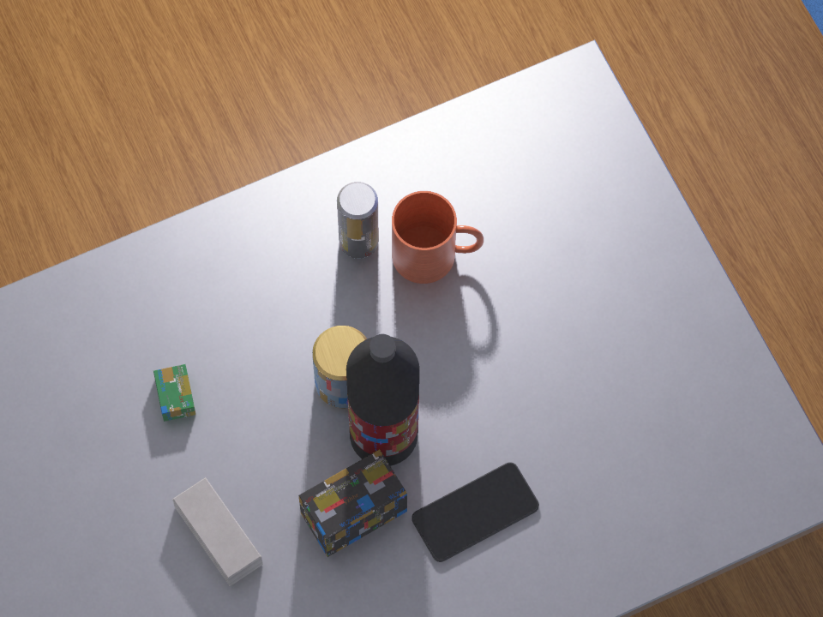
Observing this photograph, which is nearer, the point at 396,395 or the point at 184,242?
the point at 396,395

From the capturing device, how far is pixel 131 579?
9.741ft

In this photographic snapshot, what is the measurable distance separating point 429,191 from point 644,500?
48.2 cm

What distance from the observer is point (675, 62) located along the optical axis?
3.98 m

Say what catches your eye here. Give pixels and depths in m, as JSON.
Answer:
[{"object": "block", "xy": [218, 531], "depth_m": 2.955}, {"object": "box", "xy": [174, 392], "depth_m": 3.033}]

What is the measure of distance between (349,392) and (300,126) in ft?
3.80

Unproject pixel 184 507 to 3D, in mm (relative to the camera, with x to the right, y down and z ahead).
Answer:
(-284, 249, 2967)

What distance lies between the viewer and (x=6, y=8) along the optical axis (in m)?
4.01

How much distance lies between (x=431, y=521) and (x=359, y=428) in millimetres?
166

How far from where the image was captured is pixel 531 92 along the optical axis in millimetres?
3232

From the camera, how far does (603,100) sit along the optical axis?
10.591 ft

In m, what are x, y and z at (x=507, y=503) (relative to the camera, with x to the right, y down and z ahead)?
(0.122, 0.247, 3.001)

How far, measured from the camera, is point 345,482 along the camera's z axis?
2.94 m

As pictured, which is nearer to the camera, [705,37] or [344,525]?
[344,525]

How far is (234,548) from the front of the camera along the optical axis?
116.02 inches

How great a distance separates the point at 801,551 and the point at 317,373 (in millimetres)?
1032

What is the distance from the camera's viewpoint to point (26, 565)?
2.98 metres
